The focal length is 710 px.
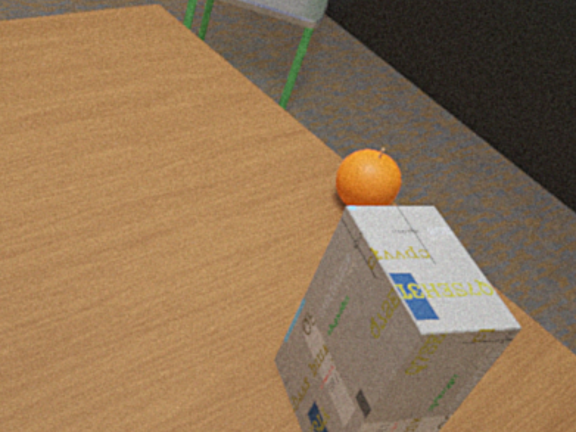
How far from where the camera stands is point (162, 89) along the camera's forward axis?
79.4 cm

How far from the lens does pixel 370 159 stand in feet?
2.29

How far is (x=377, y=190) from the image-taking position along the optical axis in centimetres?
69.0

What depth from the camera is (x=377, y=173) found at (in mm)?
690

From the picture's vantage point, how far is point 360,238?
1.434ft

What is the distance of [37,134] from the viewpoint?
2.180ft

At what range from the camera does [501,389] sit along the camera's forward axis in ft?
1.96

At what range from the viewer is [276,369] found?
1.765 feet
